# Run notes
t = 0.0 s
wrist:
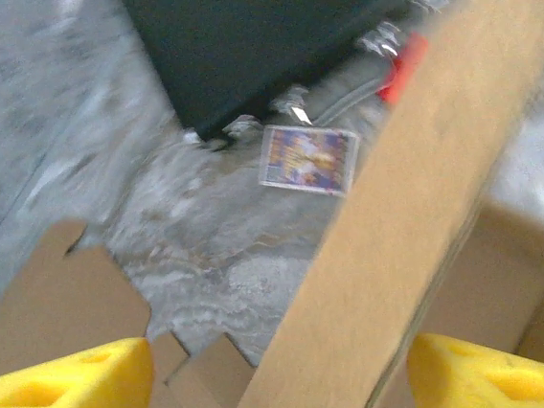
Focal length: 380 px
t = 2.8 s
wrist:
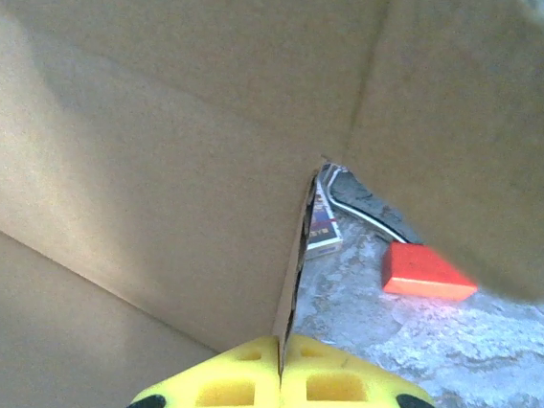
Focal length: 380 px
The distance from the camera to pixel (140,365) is 256 mm.
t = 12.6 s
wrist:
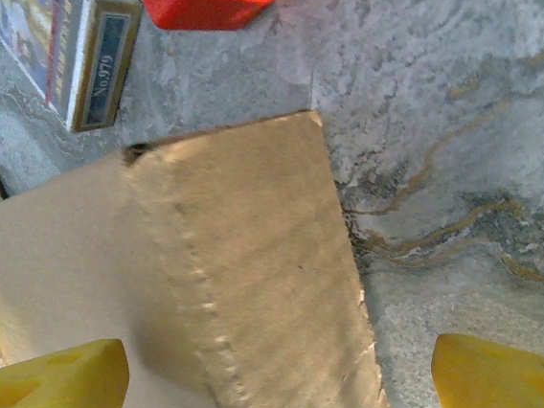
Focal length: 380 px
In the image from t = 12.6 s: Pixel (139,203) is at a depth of 71 mm.
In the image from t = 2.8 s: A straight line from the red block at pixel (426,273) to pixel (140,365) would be 210 mm long.
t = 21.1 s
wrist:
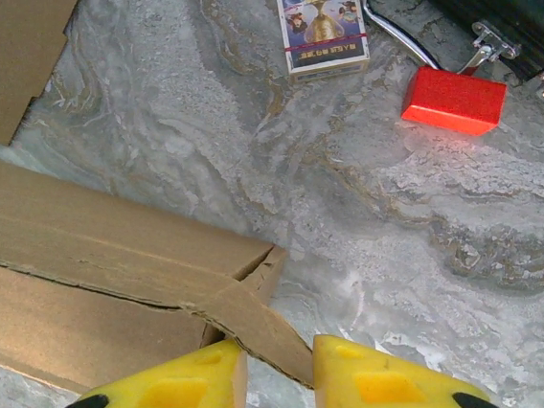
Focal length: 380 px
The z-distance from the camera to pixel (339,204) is 285 mm.
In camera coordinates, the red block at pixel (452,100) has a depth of 253 mm.
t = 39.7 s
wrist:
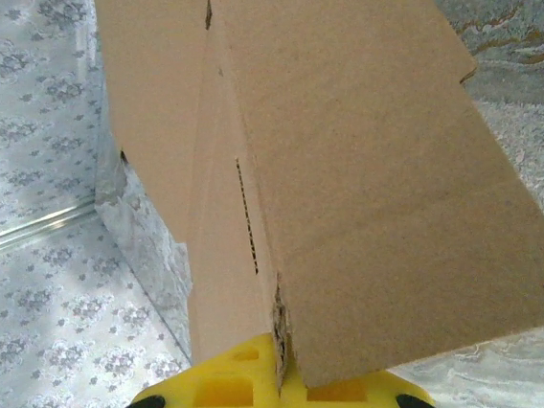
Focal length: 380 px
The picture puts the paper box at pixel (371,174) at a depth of 77 mm.
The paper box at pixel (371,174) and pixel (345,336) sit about 32 mm from each other.
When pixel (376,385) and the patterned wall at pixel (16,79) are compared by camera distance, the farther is the patterned wall at pixel (16,79).
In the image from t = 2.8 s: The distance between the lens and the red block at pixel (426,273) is 260 mm.
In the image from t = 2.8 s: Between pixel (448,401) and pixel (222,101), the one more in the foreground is pixel (222,101).
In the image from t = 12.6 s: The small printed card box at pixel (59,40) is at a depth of 137 mm.
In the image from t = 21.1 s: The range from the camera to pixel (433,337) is 273 mm.
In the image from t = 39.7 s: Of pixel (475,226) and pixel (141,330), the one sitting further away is pixel (141,330).
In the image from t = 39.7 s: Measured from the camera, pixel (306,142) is 83 mm away.
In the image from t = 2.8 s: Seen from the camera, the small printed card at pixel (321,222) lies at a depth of 296 mm.
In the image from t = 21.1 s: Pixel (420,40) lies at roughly 287 mm from the camera.
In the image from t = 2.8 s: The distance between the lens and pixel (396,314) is 275 mm.
